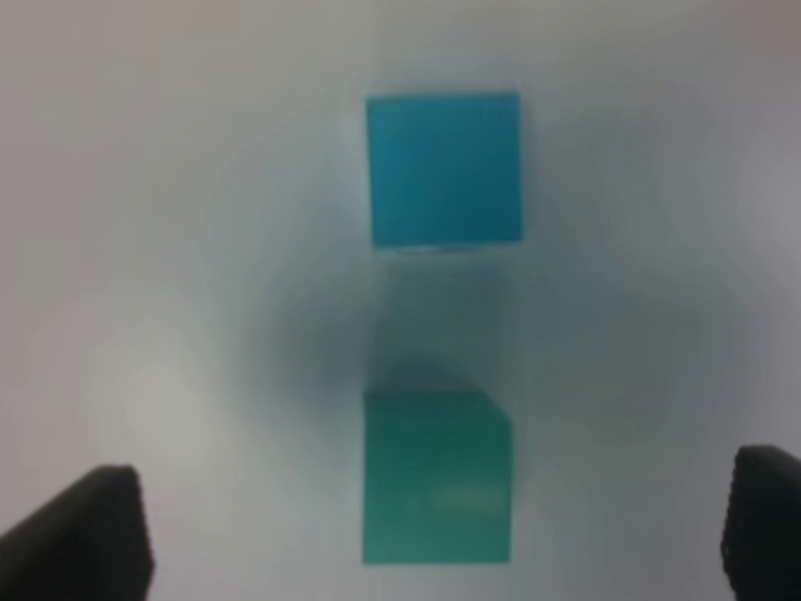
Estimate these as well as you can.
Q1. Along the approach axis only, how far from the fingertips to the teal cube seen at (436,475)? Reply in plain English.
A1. The forward offset of the teal cube seen at (436,475) from the gripper's fingertips along the gripper's pointing direction is 5.9 centimetres.

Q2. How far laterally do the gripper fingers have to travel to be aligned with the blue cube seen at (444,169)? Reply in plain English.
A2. Relative to the jaws, the side-to-side position of the blue cube seen at (444,169) is 1.0 centimetres to the right.

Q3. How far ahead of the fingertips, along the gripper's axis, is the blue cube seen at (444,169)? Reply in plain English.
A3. The approach depth from the fingertips to the blue cube seen at (444,169) is about 8.4 centimetres.

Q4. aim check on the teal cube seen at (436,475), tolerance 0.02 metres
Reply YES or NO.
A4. NO

